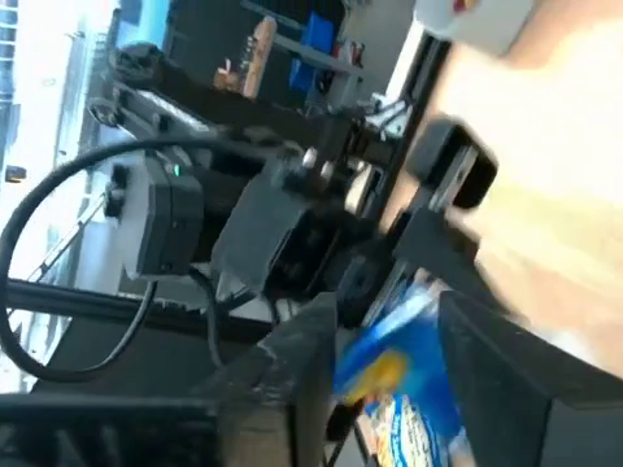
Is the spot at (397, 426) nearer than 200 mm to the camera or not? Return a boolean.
false
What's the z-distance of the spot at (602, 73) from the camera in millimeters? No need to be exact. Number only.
338
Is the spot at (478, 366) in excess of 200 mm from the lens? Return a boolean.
false
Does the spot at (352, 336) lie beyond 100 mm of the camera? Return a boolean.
true
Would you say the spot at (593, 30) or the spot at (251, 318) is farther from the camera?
spot at (251, 318)
